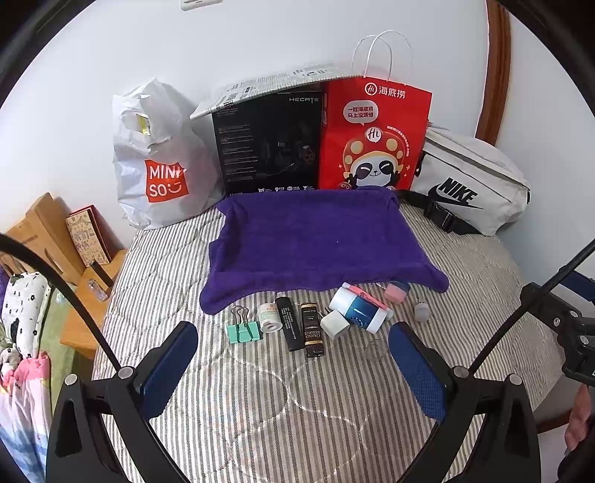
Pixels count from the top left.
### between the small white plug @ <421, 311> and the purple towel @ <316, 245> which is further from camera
the purple towel

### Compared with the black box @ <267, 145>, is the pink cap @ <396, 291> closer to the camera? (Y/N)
Y

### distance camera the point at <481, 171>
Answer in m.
approx. 0.355 m

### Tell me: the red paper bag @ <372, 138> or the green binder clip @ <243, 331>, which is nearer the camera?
the green binder clip

